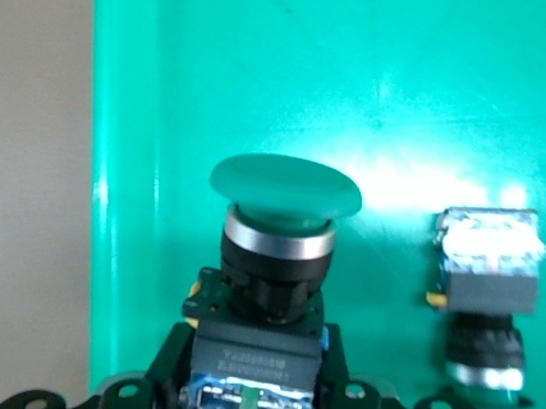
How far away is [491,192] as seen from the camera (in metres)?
0.211

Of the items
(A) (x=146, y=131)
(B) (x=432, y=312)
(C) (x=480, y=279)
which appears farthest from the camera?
(A) (x=146, y=131)

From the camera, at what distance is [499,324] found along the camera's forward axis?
0.604 feet

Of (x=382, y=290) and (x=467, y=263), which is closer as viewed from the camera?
(x=467, y=263)

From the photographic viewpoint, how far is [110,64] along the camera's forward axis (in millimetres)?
218

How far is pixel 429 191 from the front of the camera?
216 mm

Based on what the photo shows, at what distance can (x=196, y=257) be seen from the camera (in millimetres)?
233

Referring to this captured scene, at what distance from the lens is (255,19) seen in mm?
233

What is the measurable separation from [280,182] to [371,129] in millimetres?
108

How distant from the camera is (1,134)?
0.255 metres

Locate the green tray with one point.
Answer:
(390,18)

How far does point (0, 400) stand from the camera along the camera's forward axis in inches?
9.76

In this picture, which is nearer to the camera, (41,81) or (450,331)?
(450,331)

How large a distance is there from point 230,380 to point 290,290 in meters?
0.027

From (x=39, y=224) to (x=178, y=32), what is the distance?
0.117m

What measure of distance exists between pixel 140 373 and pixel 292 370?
0.133ft

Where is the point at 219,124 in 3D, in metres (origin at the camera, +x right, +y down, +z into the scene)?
(-0.025, -0.038, 0.234)

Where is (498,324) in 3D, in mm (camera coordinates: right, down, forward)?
(84, 45, 184)
